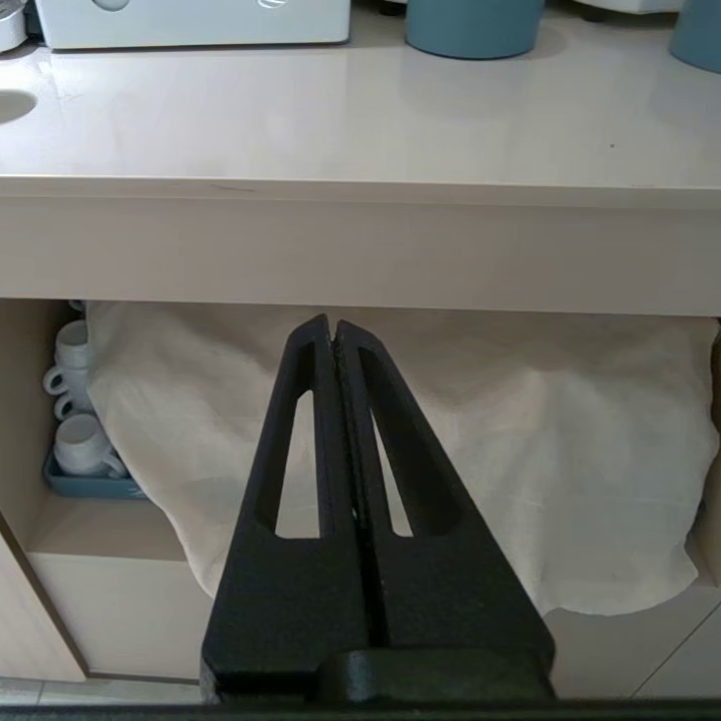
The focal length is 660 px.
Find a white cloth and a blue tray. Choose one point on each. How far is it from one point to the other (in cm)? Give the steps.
White cloth: pixel (562, 397), depth: about 69.3 cm
Blue tray: pixel (72, 487), depth: about 83.8 cm
Gap in the image plane: about 58.0 cm
Depth gap = 83.8 - 69.3 = 14.5 cm
Straight-line distance = sqrt(gap in the image plane^2 + depth gap^2) = sqrt(58.0^2 + 14.5^2) = 59.8 cm
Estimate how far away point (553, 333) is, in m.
0.719
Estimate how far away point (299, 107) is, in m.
0.513
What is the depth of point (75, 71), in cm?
58.7
